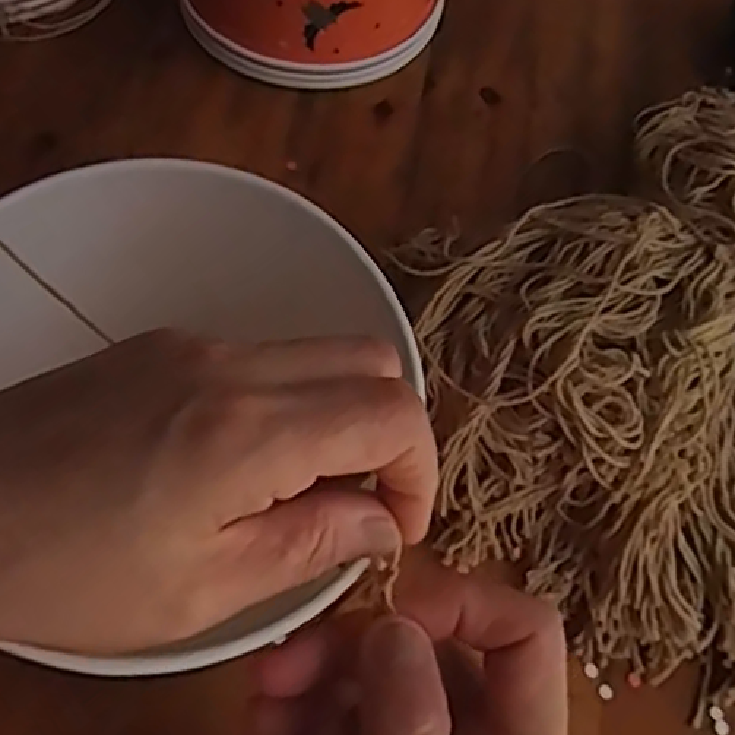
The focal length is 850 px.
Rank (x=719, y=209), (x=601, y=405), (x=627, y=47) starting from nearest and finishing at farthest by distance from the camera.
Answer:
(x=601, y=405) → (x=719, y=209) → (x=627, y=47)

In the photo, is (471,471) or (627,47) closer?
(471,471)

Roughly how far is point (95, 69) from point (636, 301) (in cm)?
32.7

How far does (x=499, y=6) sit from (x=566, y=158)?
0.12 metres

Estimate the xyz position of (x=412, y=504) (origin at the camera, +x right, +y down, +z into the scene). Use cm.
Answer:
(1.1, 3.4, 22.4)

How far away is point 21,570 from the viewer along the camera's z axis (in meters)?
0.18

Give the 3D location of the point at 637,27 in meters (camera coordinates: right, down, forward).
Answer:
(0.172, -0.218, 0.531)

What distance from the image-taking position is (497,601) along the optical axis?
23.7 cm

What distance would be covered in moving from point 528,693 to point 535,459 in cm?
13.8

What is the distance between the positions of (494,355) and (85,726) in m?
0.21

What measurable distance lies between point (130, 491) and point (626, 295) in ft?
0.80

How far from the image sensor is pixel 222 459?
183 mm

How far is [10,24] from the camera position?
480mm

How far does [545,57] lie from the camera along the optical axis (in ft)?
1.68

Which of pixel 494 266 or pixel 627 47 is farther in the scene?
pixel 627 47

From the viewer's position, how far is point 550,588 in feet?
1.22

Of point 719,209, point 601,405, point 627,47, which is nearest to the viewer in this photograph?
point 601,405

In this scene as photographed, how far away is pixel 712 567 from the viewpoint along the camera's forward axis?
1.201 feet

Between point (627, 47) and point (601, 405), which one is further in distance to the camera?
point (627, 47)

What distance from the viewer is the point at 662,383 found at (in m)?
0.35

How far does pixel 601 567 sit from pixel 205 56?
13.42 inches

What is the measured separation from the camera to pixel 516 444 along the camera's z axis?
1.172ft

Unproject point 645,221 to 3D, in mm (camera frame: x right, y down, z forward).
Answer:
(122, -66, 378)
